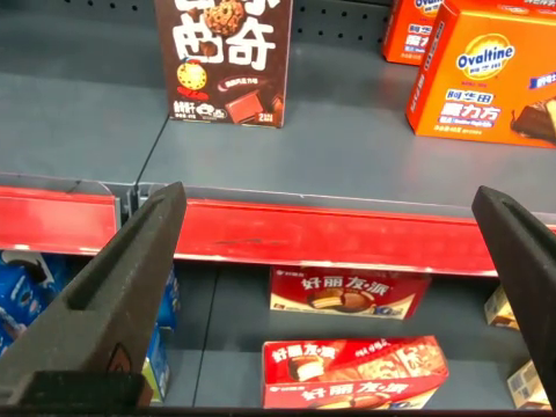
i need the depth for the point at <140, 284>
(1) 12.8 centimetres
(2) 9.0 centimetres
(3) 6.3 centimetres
2
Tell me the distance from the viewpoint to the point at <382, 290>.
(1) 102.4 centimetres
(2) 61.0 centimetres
2
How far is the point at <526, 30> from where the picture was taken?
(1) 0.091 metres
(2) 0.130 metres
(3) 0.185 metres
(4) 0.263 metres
4
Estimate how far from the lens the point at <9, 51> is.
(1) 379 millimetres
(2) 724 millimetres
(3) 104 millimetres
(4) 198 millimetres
1
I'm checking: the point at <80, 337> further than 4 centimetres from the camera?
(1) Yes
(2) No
1
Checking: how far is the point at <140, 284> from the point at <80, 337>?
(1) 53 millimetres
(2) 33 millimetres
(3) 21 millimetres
3
